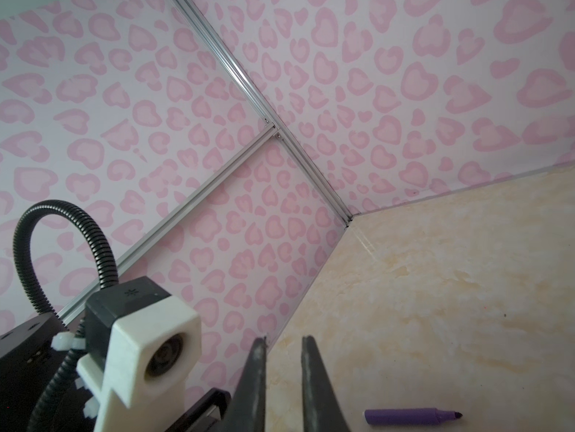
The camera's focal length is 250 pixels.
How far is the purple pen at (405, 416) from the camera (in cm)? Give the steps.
Real span ≈ 11.6 cm
Edge pixels: (364, 416), (462, 416)
Apparent span = 462 - 364 = 98 px
Distance from the camera = focal length × real span / apparent span = 250 × 11.6 / 98 = 29.6 cm
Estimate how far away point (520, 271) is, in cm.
34.8
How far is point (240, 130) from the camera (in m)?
0.78
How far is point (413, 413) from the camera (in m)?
0.30
